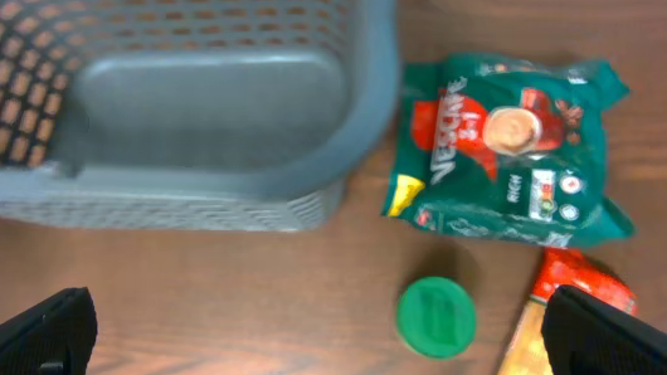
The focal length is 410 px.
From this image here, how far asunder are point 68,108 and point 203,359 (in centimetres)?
34.3

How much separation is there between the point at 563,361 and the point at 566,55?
52.3cm

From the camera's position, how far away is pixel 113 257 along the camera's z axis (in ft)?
1.558

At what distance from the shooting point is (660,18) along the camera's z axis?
0.514 meters

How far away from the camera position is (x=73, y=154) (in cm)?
48.0

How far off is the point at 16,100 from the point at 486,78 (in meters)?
0.498

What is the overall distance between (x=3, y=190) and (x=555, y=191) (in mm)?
401

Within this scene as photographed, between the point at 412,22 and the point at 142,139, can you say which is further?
the point at 412,22

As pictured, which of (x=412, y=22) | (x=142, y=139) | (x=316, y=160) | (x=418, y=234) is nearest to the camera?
(x=316, y=160)

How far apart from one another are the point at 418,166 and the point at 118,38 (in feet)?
1.277

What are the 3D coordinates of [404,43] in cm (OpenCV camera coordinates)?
(9.4, -19.0, 53.4)

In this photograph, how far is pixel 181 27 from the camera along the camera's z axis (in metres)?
0.470

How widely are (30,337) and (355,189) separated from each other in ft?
1.352

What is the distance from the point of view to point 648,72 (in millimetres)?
491

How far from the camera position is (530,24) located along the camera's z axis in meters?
0.527

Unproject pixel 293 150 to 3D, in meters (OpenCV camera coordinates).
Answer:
(-0.047, -0.044, 0.483)

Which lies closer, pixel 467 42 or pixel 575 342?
pixel 575 342

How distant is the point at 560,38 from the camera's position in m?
0.517

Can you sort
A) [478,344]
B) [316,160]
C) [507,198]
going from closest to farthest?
[316,160]
[507,198]
[478,344]

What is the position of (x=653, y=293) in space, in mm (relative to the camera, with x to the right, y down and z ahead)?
(319, 106, 415)

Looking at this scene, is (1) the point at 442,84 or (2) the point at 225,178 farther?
(1) the point at 442,84

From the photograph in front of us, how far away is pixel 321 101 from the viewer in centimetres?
49.4

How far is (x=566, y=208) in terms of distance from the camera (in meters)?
0.361
